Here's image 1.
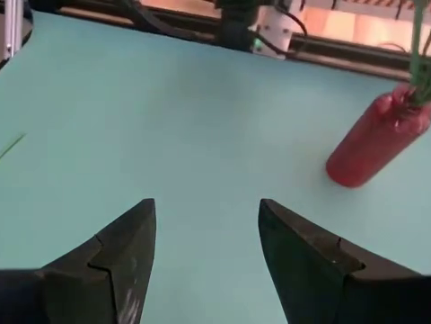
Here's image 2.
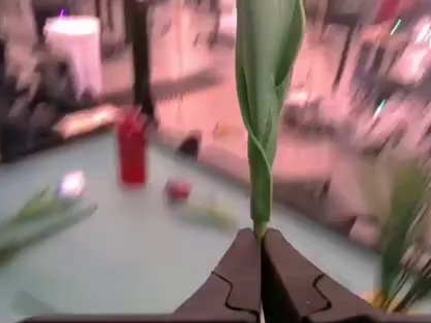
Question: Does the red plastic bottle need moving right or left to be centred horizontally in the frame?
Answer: right

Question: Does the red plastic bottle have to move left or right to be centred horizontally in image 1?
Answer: left

